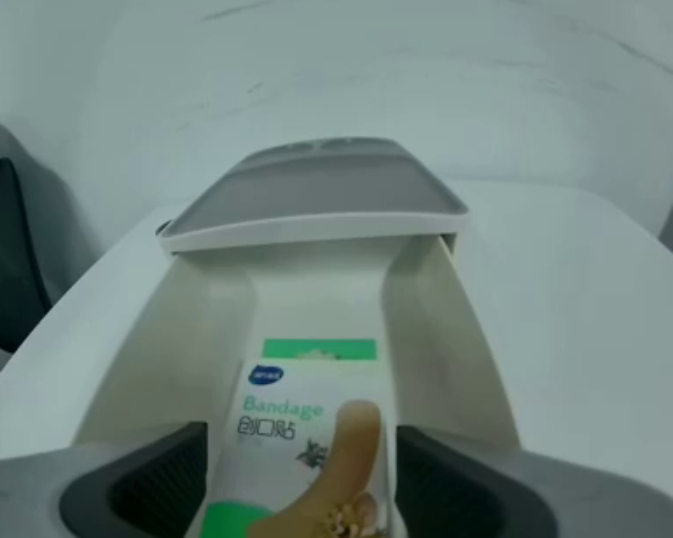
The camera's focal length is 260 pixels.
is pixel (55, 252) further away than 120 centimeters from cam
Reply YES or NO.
NO

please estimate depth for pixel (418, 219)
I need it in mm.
149 millimeters

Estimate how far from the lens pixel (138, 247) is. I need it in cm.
34.0 centimeters

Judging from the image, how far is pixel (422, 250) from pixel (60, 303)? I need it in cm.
43.0 centimeters

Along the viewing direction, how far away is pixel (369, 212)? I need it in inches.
5.9 inches

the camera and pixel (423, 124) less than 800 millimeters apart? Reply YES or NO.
YES

